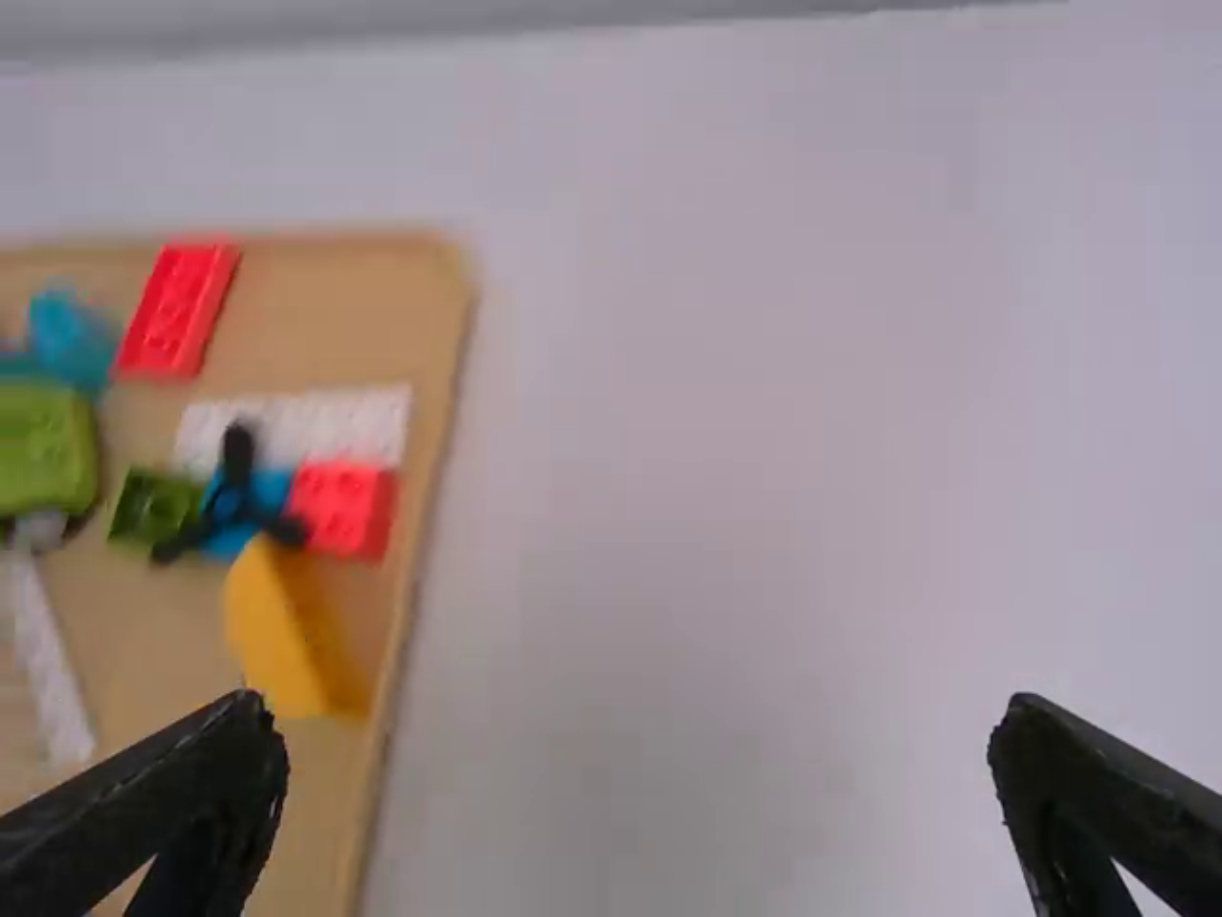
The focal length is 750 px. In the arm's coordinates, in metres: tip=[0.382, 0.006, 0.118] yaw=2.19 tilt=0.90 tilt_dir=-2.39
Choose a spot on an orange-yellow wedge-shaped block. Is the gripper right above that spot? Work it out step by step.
Orange-yellow wedge-shaped block: pixel (296, 633)
Going straight down, the gripper lands at: (709, 776)
Error right in the picture ~ -0.121 m
Error up in the picture ~ 0.041 m
Picture right, in the arm's axes = (cos(yaw), sin(yaw)) = (cos(2.19), sin(2.19)) = (-0.580, 0.814)
Picture up, in the arm's axes = (-sin(yaw), cos(yaw)) = (-0.814, -0.580)
Move = error right * picture right + error up * picture up = -0.121 * (-0.580, 0.814) + 0.041 * (-0.814, -0.580) = (0.037, -0.122) m
New position = tip + move = (0.382, 0.006) + (0.037, -0.122) = (0.419, -0.116) m
Distance to move = sqrt(0.037**2 + (-0.122)**2) = 0.127 m
Lined up (within 0.02 m)? 0.127 >= 0.02, so no
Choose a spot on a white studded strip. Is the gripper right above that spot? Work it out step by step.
White studded strip: pixel (327, 426)
Going straight down, the gripper lands at: (709, 776)
Error right in the picture ~ -0.134 m
Error up in the picture ~ 0.122 m
Picture right, in the arm's axes = (cos(yaw), sin(yaw)) = (cos(2.19), sin(2.19)) = (-0.580, 0.814)
Picture up, in the arm's axes = (-sin(yaw), cos(yaw)) = (-0.814, -0.580)
Move = error right * picture right + error up * picture up = -0.134 * (-0.580, 0.814) + 0.122 * (-0.814, -0.580) = (-0.022, -0.180) m
New position = tip + move = (0.382, 0.006) + (-0.022, -0.180) = (0.360, -0.174) m
Distance to move = sqrt((-0.022)**2 + (-0.180)**2) = 0.181 m
Lined up (within 0.02 m)? 0.181 >= 0.02, so no
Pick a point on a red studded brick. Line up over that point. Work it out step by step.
Red studded brick: pixel (178, 312)
Going straight down, the gripper lands at: (709, 776)
Error right in the picture ~ -0.207 m
Error up in the picture ~ 0.178 m
Picture right, in the arm's axes = (cos(yaw), sin(yaw)) = (cos(2.19), sin(2.19)) = (-0.580, 0.814)
Picture up, in the arm's axes = (-sin(yaw), cos(yaw)) = (-0.814, -0.580)
Move = error right * picture right + error up * picture up = -0.207 * (-0.580, 0.814) + 0.178 * (-0.814, -0.580) = (-0.025, -0.272) m
New position = tip + move = (0.382, 0.006) + (-0.025, -0.272) = (0.357, -0.266) m
Distance to move = sqrt((-0.025)**2 + (-0.272)**2) = 0.273 m
Lined up to begin with (within 0.02 m)? 0.273 >= 0.02, so no
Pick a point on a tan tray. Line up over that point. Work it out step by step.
Tan tray: pixel (392, 308)
Going straight down, the gripper lands at: (709, 776)
Error right in the picture ~ -0.119 m
Error up in the picture ~ 0.178 m
Picture right, in the arm's axes = (cos(yaw), sin(yaw)) = (cos(2.19), sin(2.19)) = (-0.580, 0.814)
Picture up, in the arm's axes = (-sin(yaw), cos(yaw)) = (-0.814, -0.580)
Move = error right * picture right + error up * picture up = -0.119 * (-0.580, 0.814) + 0.178 * (-0.814, -0.580) = (-0.076, -0.200) m
New position = tip + move = (0.382, 0.006) + (-0.076, -0.200) = (0.306, -0.194) m
Distance to move = sqrt((-0.076)**2 + (-0.200)**2) = 0.214 m
Lined up to begin with (within 0.02 m)? 0.214 >= 0.02, so no
